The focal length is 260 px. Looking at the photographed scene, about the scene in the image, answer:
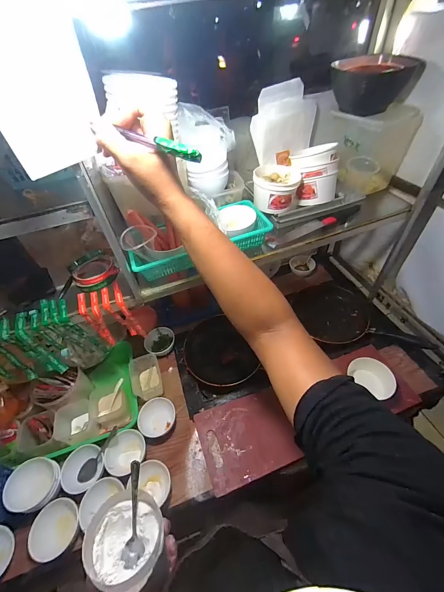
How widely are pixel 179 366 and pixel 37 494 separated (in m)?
0.410

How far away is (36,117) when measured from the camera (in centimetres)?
27.4

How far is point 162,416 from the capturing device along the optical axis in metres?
0.672

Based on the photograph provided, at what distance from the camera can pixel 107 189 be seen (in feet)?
1.729

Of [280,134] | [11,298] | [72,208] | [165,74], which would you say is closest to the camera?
[72,208]

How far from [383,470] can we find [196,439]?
0.517 meters

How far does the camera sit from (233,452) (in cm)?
61.3

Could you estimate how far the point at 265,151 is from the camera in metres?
0.665

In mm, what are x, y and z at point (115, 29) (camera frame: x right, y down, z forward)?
(-200, -502, 483)

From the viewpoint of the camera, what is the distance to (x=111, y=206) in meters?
0.547

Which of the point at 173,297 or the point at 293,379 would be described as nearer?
the point at 293,379

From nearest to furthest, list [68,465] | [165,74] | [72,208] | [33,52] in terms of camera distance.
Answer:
1. [33,52]
2. [72,208]
3. [68,465]
4. [165,74]

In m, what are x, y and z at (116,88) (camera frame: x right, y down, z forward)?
(-0.182, -0.358, 0.443)

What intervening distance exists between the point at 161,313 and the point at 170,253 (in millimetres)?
397

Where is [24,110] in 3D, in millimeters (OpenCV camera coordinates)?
(-204, -191, 264)

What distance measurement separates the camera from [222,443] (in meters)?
0.626

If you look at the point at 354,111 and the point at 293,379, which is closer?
the point at 293,379

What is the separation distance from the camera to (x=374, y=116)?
590 mm

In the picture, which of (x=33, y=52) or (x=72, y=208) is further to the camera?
(x=72, y=208)

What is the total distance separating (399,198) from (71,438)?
1.008 meters

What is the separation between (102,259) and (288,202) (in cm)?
43.9

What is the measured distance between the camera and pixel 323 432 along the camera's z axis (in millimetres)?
270

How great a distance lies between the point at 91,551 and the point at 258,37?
1128 millimetres
